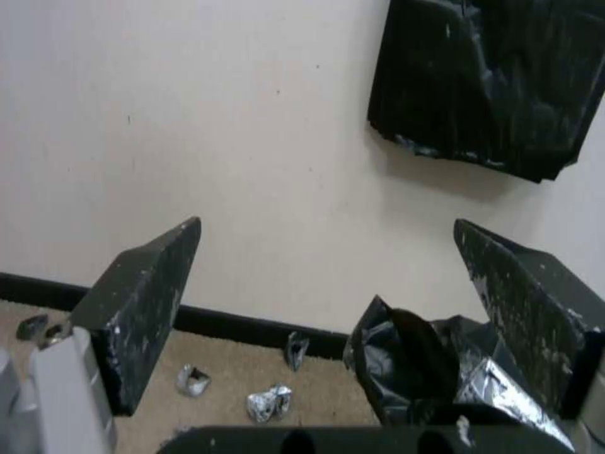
1. Can you tell me whether the spot at [150, 52] or the spot at [529, 355] is closer to the camera? Answer in a sentence.
Looking at the spot at [150, 52] and the spot at [529, 355], what sits nearer the lens is the spot at [529, 355].
2. Can you tell me whether the spot at [501, 392] or the spot at [495, 285] is closer to the camera? Answer in a sentence.
Looking at the spot at [501, 392] and the spot at [495, 285], what sits nearer the lens is the spot at [495, 285].
3. Can you tell me whether the spot at [201, 159] or the spot at [261, 355] is closer to the camera? Answer in a sentence.
Looking at the spot at [201, 159] and the spot at [261, 355], what sits nearer the lens is the spot at [201, 159].
4. How far into the scene is the spot at [284, 224], counting from the camera? In centimeters, please. Tell me briefly.
The spot at [284, 224] sits 61.4 cm from the camera.
5. Tell me how far it is between the spot at [150, 52] and the spot at [529, 355]. In centimeters, please. Answer in a sentence.
As the crow flies, the spot at [150, 52] to the spot at [529, 355] is 58.6 cm.
